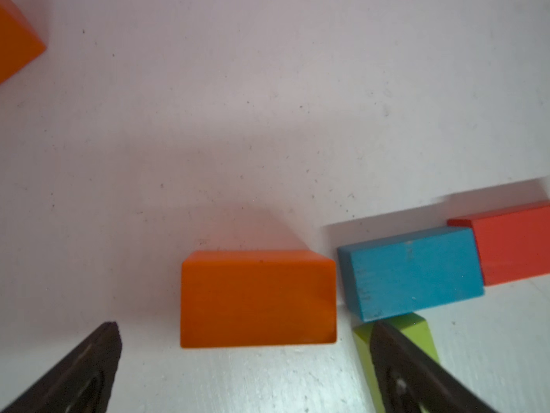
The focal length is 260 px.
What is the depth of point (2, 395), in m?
0.119
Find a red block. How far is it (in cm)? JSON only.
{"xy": [539, 238], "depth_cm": 12.2}
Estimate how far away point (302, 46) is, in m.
0.139
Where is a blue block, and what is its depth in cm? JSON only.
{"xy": [404, 274], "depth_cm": 11.8}
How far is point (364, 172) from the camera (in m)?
0.135
